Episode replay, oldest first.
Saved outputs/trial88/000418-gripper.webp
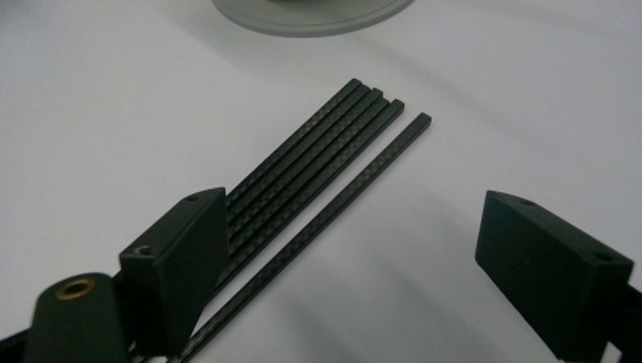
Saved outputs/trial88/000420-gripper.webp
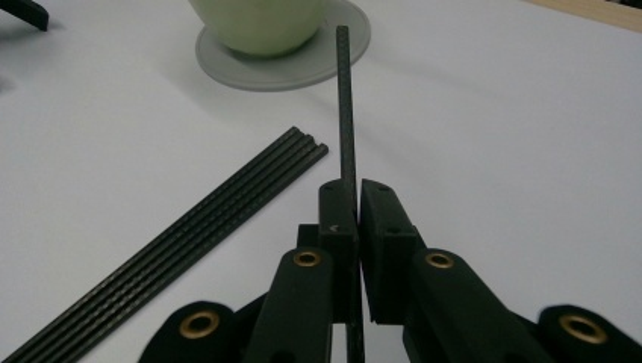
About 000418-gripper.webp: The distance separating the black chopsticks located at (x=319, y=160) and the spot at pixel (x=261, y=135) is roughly 1.4 inches.
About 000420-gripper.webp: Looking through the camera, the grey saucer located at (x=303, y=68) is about 10.5 inches away.
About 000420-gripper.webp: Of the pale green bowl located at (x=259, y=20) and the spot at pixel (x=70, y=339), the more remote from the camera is the pale green bowl located at (x=259, y=20).
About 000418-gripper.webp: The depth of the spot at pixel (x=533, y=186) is 5.6 inches.
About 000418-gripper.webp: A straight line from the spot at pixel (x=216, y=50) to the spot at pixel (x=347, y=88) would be 3.6 inches long.
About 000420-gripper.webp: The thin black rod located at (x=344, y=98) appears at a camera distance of 5.3 inches.
